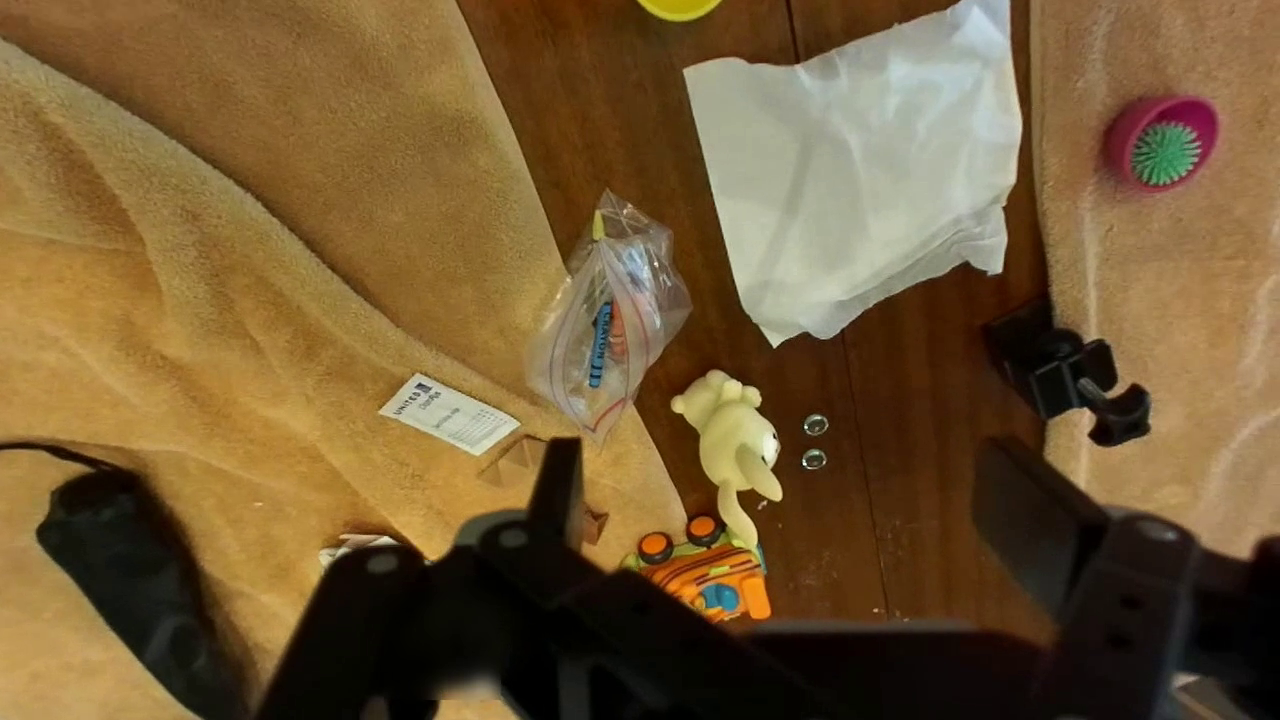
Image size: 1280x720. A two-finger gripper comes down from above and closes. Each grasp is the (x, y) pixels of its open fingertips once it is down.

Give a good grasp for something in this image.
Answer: [[544, 301], [655, 374]]

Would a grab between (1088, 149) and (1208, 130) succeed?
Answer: Yes

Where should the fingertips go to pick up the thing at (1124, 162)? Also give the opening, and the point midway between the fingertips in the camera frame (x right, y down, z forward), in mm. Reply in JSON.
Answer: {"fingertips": [[1106, 196], [1191, 73]], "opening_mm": 82, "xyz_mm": [323, -147, 473]}

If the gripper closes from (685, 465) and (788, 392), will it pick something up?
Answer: No

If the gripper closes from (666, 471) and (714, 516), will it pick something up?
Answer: No

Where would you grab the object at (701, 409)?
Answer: [[704, 512], [789, 457]]

